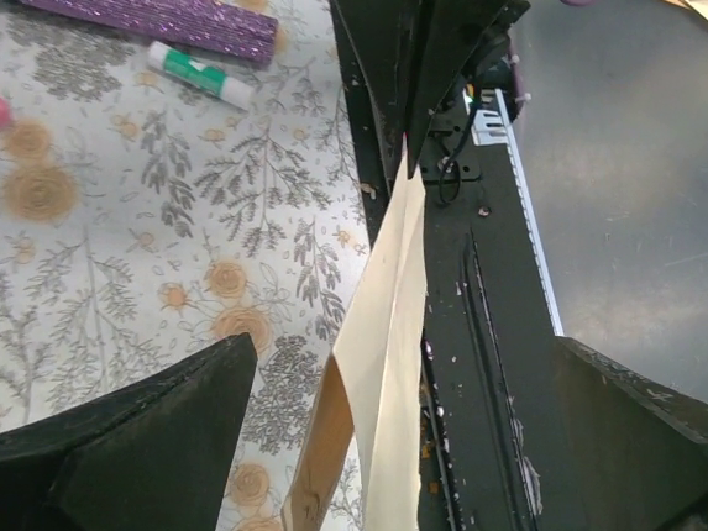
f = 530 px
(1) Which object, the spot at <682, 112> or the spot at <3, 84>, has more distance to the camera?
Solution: the spot at <682, 112>
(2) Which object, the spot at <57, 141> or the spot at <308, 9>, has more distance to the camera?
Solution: the spot at <308, 9>
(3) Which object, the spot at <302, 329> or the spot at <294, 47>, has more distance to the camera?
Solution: the spot at <294, 47>
